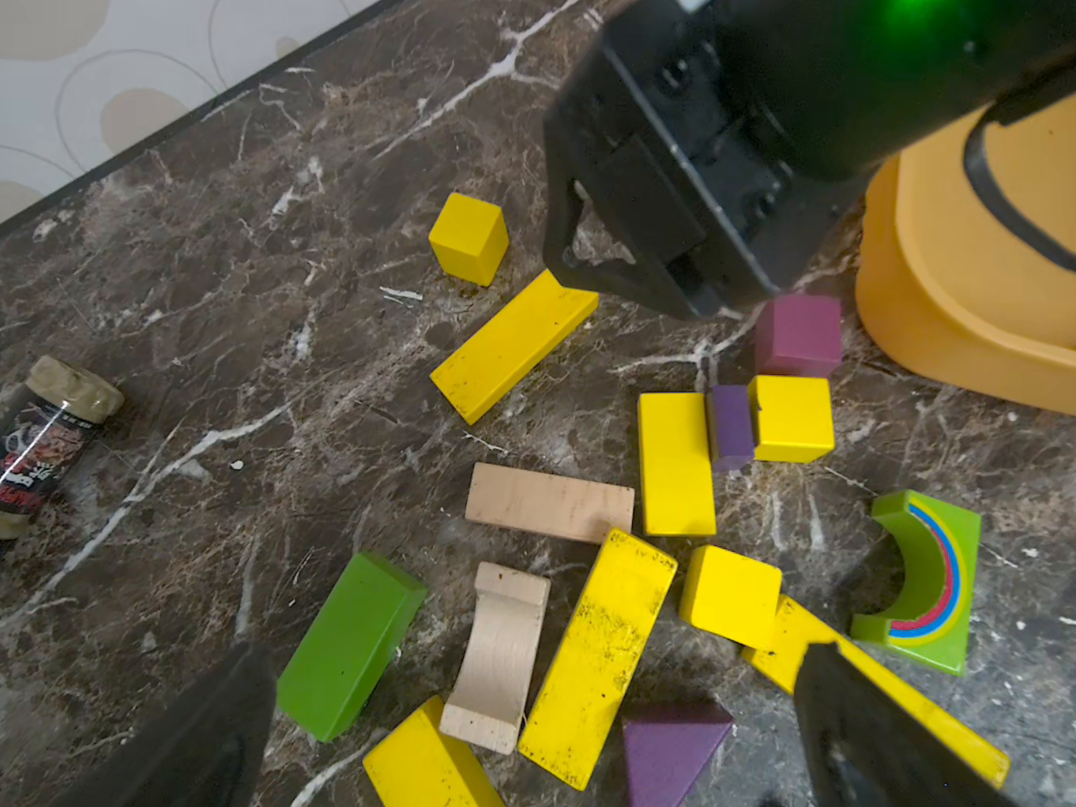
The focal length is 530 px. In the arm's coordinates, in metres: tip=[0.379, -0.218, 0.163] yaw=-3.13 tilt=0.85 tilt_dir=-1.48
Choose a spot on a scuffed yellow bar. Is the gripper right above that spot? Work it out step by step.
Scuffed yellow bar: pixel (596, 656)
Going straight down, the gripper lands at: (567, 628)
Gap right in the picture ≈ 0.011 m
Gap up in the picture ≈ -0.010 m
Picture right, in the arm's axes = (cos(yaw), sin(yaw)) = (cos(-3.13), sin(-3.13)) = (-1.000, -0.012)
Picture up, in the arm's axes = (-sin(yaw), cos(yaw)) = (0.012, -1.000)
Move = gap right * picture right + gap up * picture up = 0.011 * (-1.000, -0.012) + (-0.010) * (0.012, -1.000) = (-0.011, 0.010) m
Target = tip + move = (0.379, -0.218) + (-0.011, 0.010) = (0.368, -0.208) m
Distance to move = sqrt((-0.011)^2 + 0.010^2) = 0.015 m
Lined up (within 0.02 m)? 0.015 < 0.02, so yes
